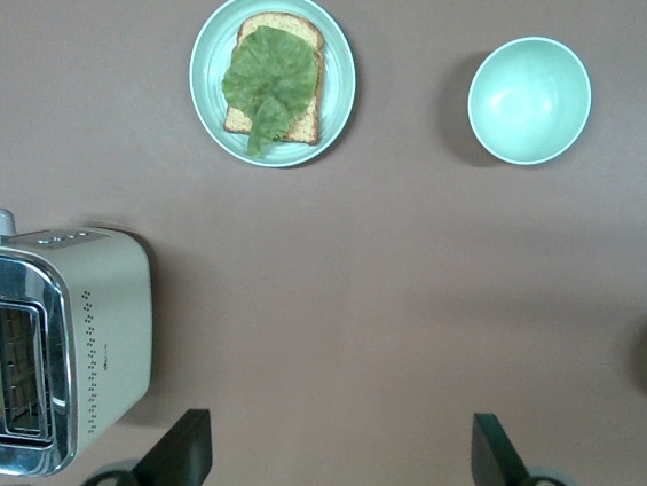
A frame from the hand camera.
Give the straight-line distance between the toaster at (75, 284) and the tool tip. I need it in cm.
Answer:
41.0 cm from the fingertips.
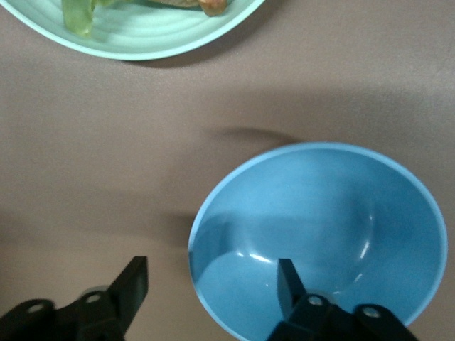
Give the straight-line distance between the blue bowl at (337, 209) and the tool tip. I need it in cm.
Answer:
9.5 cm from the fingertips.
